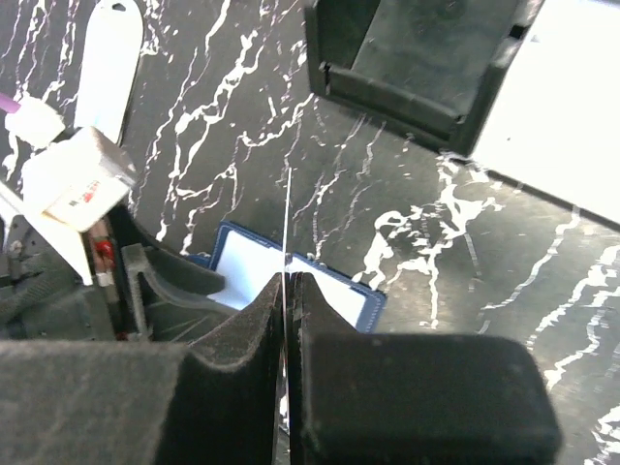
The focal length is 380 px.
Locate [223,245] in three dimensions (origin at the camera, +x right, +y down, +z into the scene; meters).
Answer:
(-0.079, 0.009, 0.345)

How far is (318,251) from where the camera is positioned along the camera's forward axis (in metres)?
0.31

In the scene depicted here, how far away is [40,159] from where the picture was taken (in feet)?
0.61

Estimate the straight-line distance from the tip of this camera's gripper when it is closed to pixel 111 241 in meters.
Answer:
0.13

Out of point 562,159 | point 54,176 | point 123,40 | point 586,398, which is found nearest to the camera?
point 54,176

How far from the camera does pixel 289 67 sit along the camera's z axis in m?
0.31

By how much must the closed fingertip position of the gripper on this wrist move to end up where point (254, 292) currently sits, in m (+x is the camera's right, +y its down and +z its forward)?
(-0.041, 0.032, 0.185)

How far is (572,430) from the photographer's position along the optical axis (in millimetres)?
246

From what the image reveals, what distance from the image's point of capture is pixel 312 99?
0.30 metres

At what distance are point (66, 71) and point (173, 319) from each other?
348mm

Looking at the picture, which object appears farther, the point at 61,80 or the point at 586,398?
the point at 61,80

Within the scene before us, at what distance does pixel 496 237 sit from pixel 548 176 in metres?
0.06

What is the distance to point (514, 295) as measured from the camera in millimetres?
254

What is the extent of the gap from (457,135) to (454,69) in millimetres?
65

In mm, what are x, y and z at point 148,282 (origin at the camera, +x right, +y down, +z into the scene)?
(-92, 26, 216)

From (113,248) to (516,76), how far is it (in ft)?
0.77

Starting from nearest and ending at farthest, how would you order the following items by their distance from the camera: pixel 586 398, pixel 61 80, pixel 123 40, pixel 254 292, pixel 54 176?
pixel 54 176 → pixel 586 398 → pixel 254 292 → pixel 123 40 → pixel 61 80

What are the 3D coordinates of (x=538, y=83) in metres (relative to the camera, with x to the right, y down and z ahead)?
(0.111, -0.074, 0.183)

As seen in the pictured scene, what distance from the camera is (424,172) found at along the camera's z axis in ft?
0.90

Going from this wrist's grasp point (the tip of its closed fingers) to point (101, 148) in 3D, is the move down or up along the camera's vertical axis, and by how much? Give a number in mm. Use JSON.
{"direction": "up", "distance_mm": 59}

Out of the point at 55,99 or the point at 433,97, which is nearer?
the point at 433,97

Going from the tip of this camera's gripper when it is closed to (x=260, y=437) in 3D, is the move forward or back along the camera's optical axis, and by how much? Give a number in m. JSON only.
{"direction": "back", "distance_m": 0.086}

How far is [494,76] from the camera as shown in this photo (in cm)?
18.4

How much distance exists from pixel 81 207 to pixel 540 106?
0.24 m

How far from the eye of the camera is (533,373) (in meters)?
0.03

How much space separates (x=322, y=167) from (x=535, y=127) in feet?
0.50
